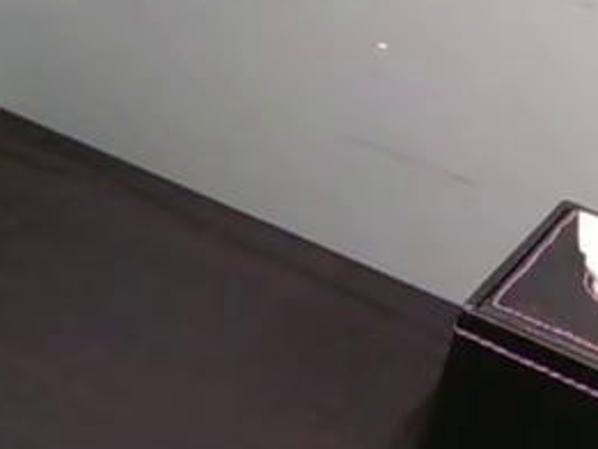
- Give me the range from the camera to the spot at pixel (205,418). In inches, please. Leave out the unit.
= 15.6
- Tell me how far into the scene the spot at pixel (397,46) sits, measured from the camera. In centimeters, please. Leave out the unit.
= 75.5
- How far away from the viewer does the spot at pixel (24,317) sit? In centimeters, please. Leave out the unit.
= 44.0
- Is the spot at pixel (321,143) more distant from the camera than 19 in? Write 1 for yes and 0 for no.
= 1
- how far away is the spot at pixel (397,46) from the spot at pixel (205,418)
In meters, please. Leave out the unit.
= 0.445
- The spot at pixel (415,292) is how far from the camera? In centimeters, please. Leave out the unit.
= 51.0
